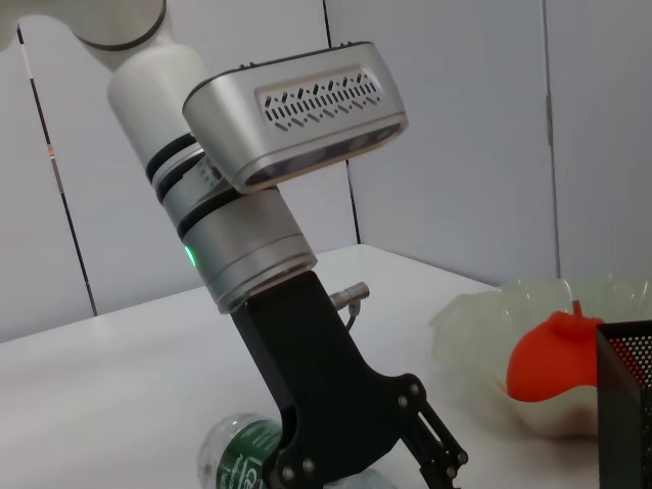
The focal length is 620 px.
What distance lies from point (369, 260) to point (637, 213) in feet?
1.38

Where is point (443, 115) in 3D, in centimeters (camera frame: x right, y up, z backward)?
(13.8, 15.2, -73.0)

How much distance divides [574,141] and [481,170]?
135 mm

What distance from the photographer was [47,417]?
0.58 meters

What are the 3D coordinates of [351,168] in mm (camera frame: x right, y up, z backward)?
(39, 118, -962)

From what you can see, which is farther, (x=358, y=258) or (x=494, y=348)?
(x=358, y=258)

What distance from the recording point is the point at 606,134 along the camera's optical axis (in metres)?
0.54

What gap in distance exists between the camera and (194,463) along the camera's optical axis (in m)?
0.47

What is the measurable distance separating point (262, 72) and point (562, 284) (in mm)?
406

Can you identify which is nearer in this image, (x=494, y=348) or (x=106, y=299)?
(x=494, y=348)

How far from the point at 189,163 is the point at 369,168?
0.64 m

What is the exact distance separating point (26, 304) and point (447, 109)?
1.980ft

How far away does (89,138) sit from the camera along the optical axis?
0.83 m

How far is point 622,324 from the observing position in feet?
1.07

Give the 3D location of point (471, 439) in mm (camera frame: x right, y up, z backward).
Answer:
(103, -139, -441)

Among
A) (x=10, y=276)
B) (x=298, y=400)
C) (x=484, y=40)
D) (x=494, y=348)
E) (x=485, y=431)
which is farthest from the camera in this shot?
(x=10, y=276)

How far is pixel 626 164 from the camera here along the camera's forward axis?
20.83 inches

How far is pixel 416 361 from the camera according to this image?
0.57 metres

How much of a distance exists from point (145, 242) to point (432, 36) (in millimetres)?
475

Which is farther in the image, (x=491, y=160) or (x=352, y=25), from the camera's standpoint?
(x=352, y=25)

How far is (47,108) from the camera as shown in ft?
2.63

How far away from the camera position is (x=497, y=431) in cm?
44.5

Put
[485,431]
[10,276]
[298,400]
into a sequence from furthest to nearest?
[10,276], [485,431], [298,400]
